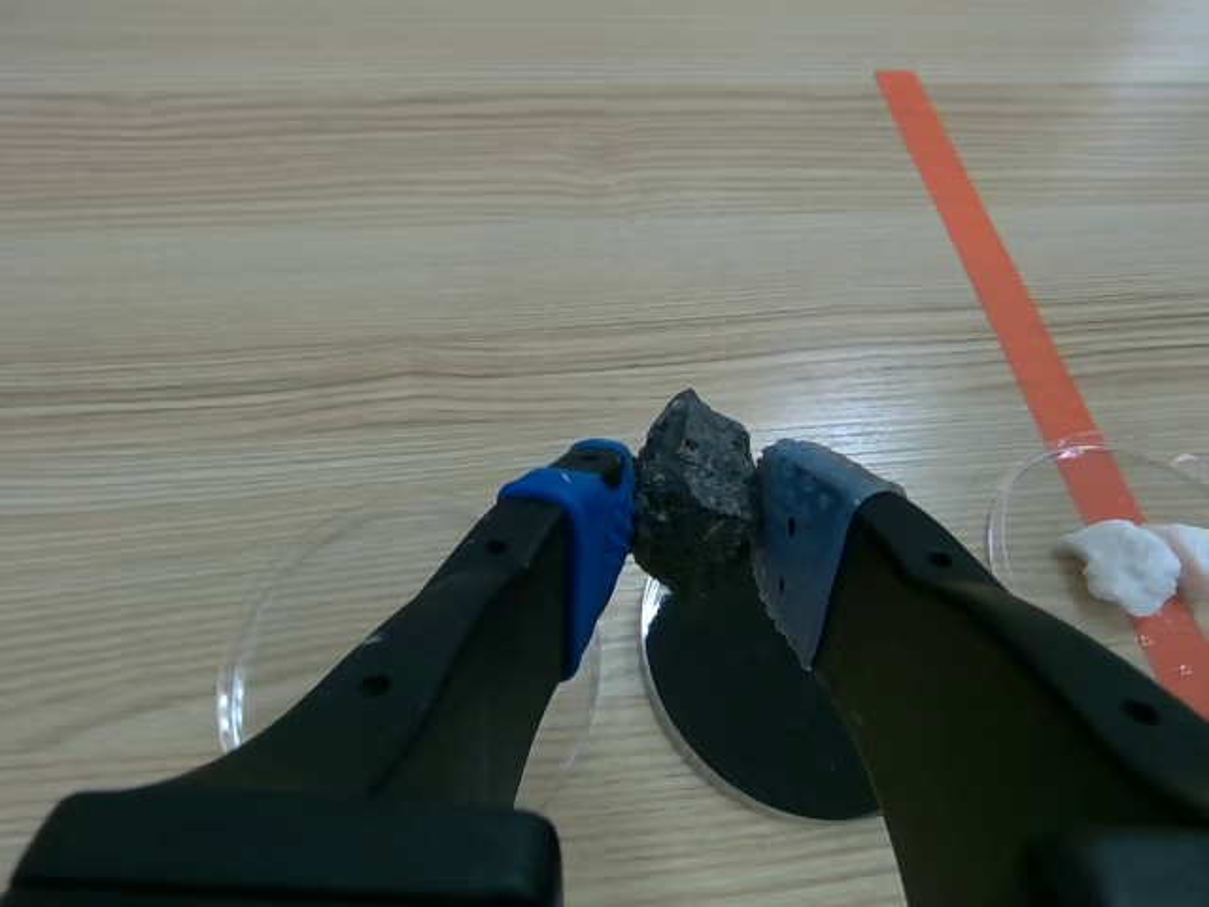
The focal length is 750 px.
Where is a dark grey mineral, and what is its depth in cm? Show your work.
Position in the image: (699, 492)
Edges: (694, 592), (700, 402)
Size in the image = sqrt((700 - 694)^2 + (592 - 402)^2) = 190 px
True size: about 3.6 cm
Distance = focal length * true size / size in the image = 750 * 3.6 / 190 = 14.2 cm
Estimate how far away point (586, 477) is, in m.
0.121
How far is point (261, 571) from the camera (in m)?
0.200
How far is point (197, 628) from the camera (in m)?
0.192
